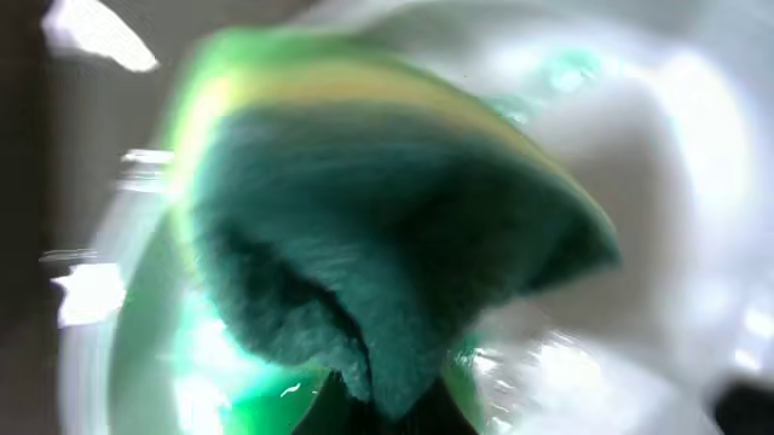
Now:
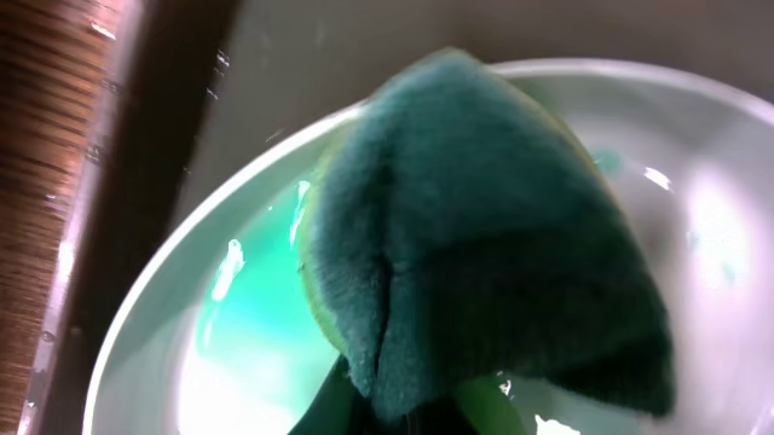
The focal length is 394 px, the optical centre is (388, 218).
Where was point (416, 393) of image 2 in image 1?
on the gripper
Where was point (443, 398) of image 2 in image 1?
on the gripper
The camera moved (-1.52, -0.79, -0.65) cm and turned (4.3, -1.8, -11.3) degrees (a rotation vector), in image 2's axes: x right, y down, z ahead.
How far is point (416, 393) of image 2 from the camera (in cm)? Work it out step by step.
Match in image 1: it moves with the camera, so can't triangulate
Depth ~ 6.7 cm
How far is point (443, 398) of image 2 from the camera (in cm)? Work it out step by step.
Match in image 1: it moves with the camera, so can't triangulate
Depth ~ 6.5 cm
